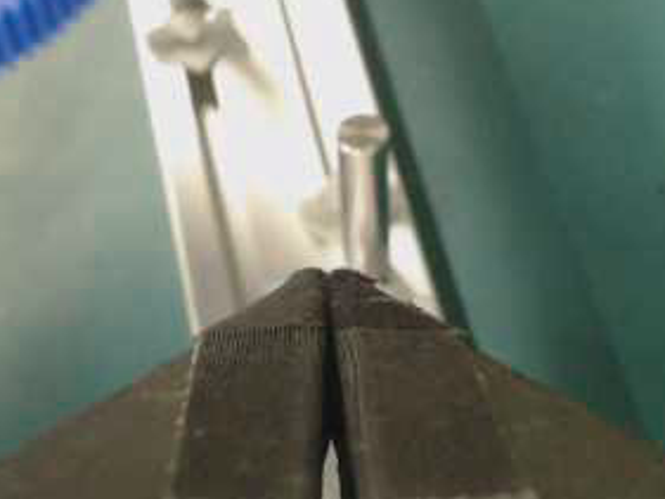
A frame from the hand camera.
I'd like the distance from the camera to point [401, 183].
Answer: Around 0.405 m.
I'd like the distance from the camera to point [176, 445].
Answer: Around 0.106 m.
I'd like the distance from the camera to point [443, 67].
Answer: Around 0.445 m.
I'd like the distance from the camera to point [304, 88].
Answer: Around 0.421 m.
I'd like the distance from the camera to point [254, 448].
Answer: Around 0.107 m.
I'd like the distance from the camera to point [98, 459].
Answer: Around 0.104 m.
